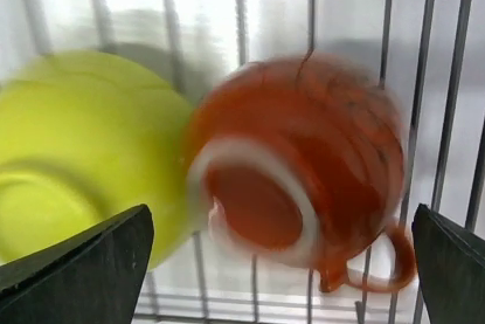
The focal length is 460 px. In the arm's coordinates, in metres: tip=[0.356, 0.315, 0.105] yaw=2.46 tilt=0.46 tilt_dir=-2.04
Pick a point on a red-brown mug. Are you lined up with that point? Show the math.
Red-brown mug: at (296, 152)
Spot straight below the gripper: (280, 219)
Gap right in the image ≈ 0.005 m
Gap up in the image ≈ 0.024 m
Image right, in the arm's axes = (cos(yaw), sin(yaw)) = (cos(2.46), sin(2.46)) = (-0.777, 0.630)
Image up, in the arm's axes = (-sin(yaw), cos(yaw)) = (-0.630, -0.777)
Move = gap right * image right + gap up * image up = 0.005 * (-0.777, 0.630) + 0.024 * (-0.630, -0.777) = (-0.019, -0.015) m
Goal = tip + move = (0.356, 0.315) + (-0.019, -0.015) = (0.337, 0.300) m
Distance to move = sqrt((-0.019)^2 + (-0.015)^2) = 0.024 m
Lined up (within 0.02 m)? 0.024 >= 0.02, so no
